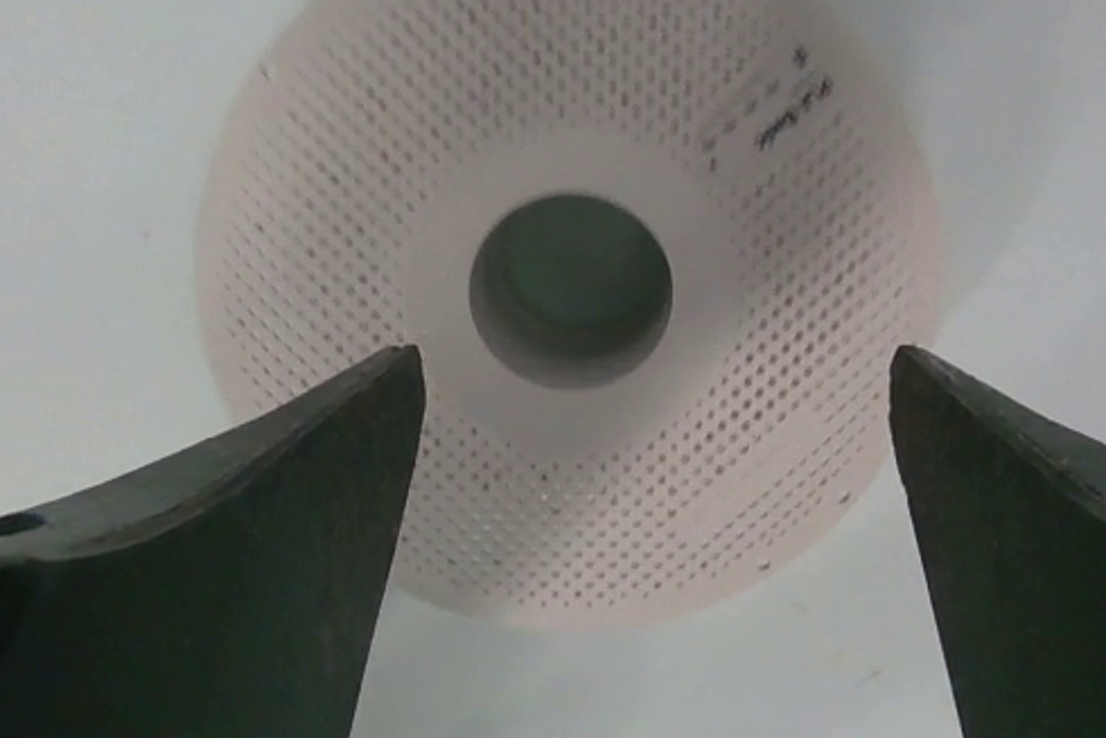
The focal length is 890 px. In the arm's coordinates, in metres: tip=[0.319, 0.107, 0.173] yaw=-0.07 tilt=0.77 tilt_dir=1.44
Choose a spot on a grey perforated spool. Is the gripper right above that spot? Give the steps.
Grey perforated spool: at (518, 55)
Spot straight below the gripper: (637, 260)
Offset right in the image ≈ -0.030 m
Offset up in the image ≈ 0.060 m
Image right, in the arm's axes = (cos(yaw), sin(yaw)) = (cos(-0.07), sin(-0.07)) = (0.998, -0.070)
Image up, in the arm's axes = (-sin(yaw), cos(yaw)) = (0.070, 0.998)
Move = offset right × image right + offset up × image up = -0.030 × (0.998, -0.070) + 0.060 × (0.070, 0.998) = (-0.026, 0.062) m
Target = tip + move = (0.319, 0.107) + (-0.026, 0.062) = (0.293, 0.169) m
Distance to move = √((-0.026)² + 0.062²) = 0.067 m
Lined up (within 0.02 m)? 0.067 ≥ 0.02, so no
